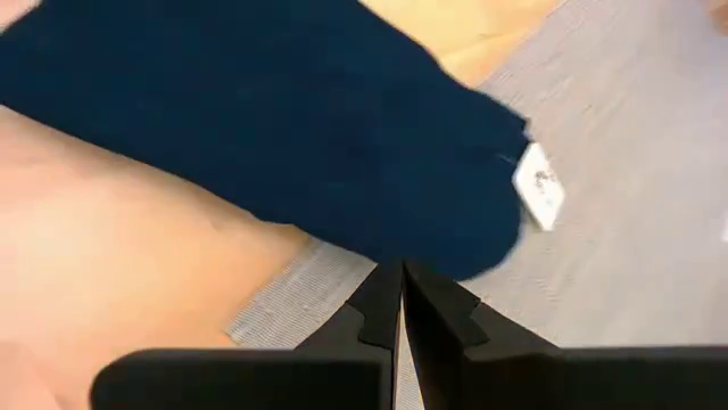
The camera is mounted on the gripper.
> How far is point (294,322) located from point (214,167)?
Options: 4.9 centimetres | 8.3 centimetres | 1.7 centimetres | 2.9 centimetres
8.3 centimetres
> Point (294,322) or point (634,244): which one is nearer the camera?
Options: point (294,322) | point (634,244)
point (294,322)
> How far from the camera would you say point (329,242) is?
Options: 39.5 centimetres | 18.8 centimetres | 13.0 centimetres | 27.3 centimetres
18.8 centimetres
